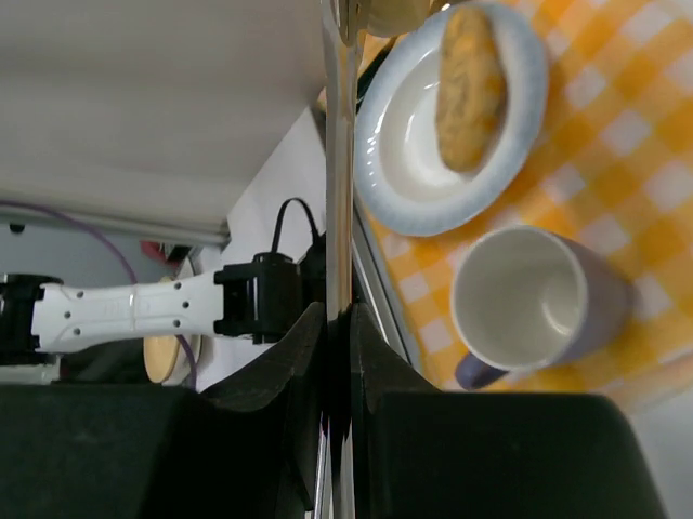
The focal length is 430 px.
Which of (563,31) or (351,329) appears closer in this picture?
(351,329)

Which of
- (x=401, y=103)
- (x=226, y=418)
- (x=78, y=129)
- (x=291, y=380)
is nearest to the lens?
(x=226, y=418)

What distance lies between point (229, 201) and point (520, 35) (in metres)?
0.54

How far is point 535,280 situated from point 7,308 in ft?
1.54

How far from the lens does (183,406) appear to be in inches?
1.31

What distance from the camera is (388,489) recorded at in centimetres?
2.9

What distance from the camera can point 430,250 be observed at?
0.40 meters

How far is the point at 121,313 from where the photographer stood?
0.40 meters

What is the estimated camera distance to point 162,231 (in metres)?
0.70

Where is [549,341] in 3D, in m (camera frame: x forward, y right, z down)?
(0.277, 0.127, 0.056)

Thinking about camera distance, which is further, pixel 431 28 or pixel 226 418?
pixel 431 28

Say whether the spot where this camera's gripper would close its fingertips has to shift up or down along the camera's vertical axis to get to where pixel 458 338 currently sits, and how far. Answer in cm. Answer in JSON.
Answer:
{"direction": "down", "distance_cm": 5.1}

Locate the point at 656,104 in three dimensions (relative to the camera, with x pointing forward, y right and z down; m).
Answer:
(0.266, 0.191, -0.097)

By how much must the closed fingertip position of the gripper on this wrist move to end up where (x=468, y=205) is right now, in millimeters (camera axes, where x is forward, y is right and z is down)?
(194, 96, -60)

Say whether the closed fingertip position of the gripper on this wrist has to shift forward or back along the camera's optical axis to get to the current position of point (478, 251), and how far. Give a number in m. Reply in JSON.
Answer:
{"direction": "forward", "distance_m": 0.112}

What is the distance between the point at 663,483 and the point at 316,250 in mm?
390

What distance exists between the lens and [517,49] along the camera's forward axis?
12.85 inches

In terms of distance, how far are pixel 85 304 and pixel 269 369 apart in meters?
0.40

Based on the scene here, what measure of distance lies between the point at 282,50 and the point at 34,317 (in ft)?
1.29

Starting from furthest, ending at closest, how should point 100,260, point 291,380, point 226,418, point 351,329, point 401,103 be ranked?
point 100,260 → point 401,103 → point 351,329 → point 291,380 → point 226,418

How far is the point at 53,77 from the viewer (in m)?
0.46

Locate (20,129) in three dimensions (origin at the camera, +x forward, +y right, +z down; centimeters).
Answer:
(50.7, -40.5, -15.4)

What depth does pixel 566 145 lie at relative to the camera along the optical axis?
0.31m

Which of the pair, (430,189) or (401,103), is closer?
(430,189)

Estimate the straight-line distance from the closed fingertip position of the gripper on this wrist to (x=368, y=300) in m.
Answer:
0.30

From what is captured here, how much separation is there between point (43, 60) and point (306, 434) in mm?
544

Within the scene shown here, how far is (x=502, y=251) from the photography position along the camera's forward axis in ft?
0.87
